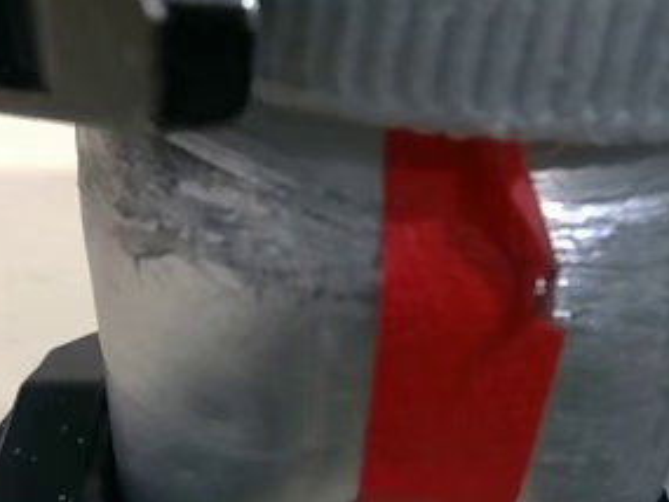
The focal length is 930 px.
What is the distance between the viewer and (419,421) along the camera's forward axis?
0.055 meters

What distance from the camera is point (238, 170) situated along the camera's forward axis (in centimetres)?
5.3

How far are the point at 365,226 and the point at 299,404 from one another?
0.012 m

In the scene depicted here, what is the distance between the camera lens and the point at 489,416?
56 mm

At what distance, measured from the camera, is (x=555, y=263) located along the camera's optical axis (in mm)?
54

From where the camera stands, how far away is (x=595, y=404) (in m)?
0.057

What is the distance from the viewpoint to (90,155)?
0.194ft

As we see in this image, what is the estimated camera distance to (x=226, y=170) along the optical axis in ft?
0.176

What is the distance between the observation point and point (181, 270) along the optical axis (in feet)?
0.183

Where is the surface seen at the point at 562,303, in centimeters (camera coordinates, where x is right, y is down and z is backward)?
(1.3, 0.3, -5.5)

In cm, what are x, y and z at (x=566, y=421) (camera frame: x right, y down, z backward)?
(1.4, 1.0, -5.7)

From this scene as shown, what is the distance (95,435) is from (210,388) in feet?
0.052

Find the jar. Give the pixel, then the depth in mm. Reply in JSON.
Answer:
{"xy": [430, 442], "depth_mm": 56}

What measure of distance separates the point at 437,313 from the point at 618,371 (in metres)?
0.012
